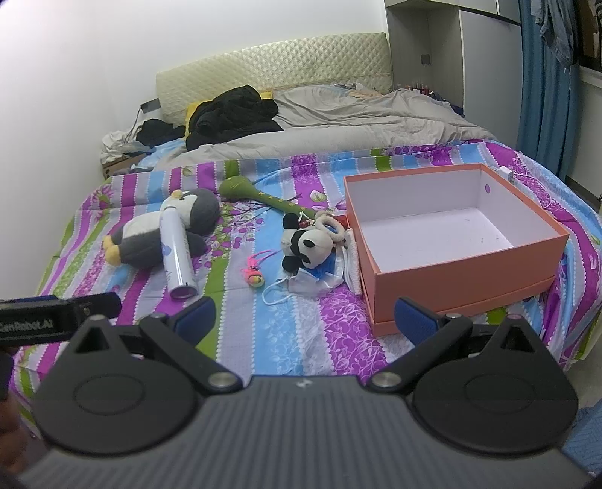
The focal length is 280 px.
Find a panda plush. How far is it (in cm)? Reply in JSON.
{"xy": [306, 246], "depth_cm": 44.2}
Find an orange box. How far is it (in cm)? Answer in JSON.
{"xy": [450, 238], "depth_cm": 52.4}
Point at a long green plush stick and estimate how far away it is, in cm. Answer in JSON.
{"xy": [237, 187], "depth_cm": 79.2}
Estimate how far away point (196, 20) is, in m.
1.56
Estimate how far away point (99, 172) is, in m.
1.60
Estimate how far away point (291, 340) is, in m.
0.39
